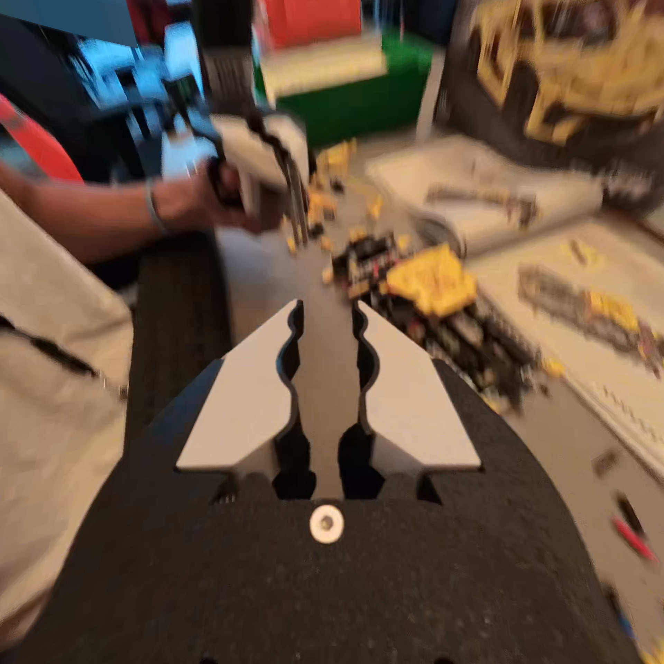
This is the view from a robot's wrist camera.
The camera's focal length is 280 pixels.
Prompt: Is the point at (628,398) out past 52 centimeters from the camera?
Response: no

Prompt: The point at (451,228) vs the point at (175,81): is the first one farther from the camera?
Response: no

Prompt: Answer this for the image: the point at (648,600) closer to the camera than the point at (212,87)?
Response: yes

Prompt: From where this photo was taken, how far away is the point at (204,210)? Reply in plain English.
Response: The point at (204,210) has a depth from the camera of 29.7 centimeters.

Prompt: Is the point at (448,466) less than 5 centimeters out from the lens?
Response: no

